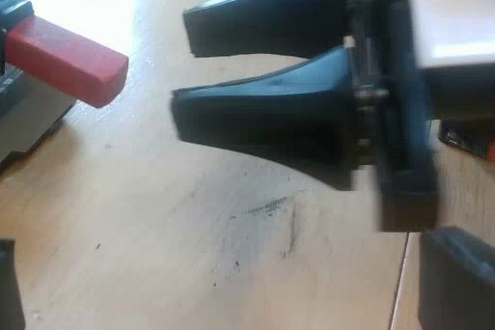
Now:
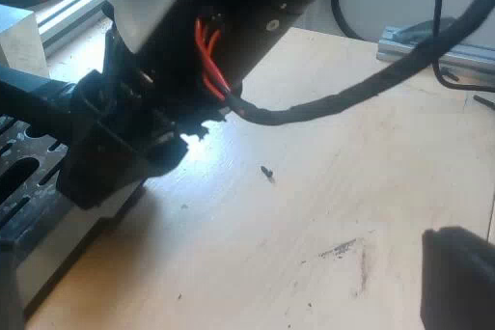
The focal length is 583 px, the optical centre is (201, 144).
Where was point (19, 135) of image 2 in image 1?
out of view
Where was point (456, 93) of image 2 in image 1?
hidden
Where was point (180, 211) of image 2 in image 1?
[104, 151]
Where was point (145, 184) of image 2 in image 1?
[64, 117]
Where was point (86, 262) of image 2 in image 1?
out of view
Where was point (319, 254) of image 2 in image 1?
[250, 210]
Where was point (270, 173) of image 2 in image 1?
hidden
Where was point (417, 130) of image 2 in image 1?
hidden
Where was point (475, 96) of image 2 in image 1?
hidden
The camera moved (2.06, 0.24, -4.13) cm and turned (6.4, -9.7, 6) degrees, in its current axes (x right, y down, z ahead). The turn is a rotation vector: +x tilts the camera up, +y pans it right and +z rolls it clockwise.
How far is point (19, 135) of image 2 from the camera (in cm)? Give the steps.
In image 1: out of view, so can't triangulate
Estimated depth ≈ 43.5 cm
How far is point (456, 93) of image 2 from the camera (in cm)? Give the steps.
In image 1: hidden, so can't triangulate
Estimated depth ≈ 57.5 cm
